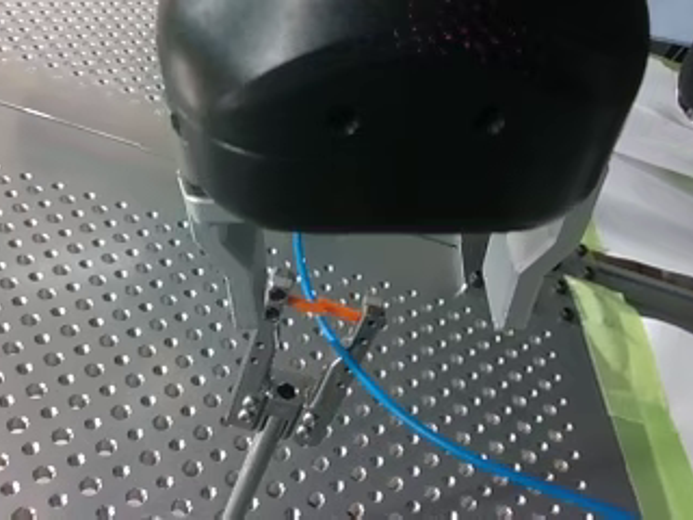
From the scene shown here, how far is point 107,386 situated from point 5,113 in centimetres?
23.9

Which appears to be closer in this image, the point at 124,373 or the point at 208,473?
the point at 208,473

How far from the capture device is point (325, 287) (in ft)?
1.40

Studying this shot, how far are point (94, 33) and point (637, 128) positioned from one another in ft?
2.09

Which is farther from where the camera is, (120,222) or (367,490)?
(120,222)

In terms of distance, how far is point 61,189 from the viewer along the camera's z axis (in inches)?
16.29

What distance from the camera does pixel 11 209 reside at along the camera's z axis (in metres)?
0.39

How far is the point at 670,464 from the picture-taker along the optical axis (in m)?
0.41

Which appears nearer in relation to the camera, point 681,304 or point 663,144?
point 681,304

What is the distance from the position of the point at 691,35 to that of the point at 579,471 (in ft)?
3.23

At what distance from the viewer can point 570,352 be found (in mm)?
456

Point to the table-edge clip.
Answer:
(325, 310)

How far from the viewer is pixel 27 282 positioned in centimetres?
35.1

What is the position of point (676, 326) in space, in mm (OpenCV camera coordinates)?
(261, 53, 528)

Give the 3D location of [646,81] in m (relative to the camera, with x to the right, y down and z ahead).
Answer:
(0.458, -0.273, 1.031)

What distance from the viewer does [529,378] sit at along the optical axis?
422 millimetres

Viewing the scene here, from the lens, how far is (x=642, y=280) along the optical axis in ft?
1.85

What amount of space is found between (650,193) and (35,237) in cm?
58.3
